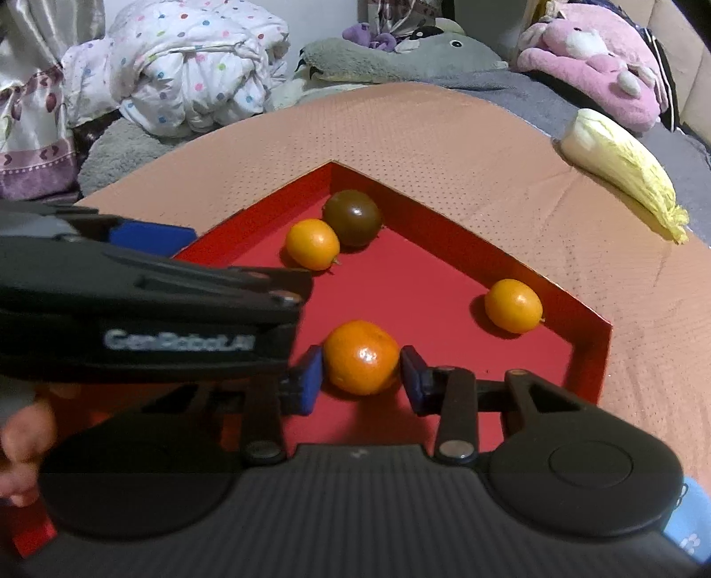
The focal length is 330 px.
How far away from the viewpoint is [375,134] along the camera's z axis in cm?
33.1

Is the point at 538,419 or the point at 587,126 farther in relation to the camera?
the point at 587,126

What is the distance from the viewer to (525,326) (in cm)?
18.0

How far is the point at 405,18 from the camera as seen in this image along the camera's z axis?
3.415ft

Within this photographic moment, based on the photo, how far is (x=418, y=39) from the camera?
1.007 m

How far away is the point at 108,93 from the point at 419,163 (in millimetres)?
744

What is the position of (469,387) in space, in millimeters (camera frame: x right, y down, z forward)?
(30, 32, 84)

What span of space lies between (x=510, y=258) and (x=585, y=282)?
0.095 metres

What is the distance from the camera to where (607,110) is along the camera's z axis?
0.486 metres

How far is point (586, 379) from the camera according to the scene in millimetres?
157

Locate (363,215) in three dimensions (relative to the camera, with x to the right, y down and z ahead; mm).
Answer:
(2, -37, 210)

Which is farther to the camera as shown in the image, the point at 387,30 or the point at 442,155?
the point at 387,30

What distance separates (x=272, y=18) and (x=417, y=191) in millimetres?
840

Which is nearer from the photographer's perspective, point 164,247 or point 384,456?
point 384,456

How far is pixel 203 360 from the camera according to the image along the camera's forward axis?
6.5 centimetres

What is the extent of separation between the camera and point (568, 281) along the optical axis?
8.81 inches

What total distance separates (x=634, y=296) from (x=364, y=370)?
24.9cm

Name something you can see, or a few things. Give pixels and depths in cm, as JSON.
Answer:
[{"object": "tangerine", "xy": [361, 357], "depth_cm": 14.3}, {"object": "red tray", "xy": [591, 351], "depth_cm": 17.1}, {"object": "dark tomato", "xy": [353, 217], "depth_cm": 20.8}, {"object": "napa cabbage", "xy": [622, 169], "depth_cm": 29.4}, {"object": "orange mat", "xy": [489, 147], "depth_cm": 33.8}]
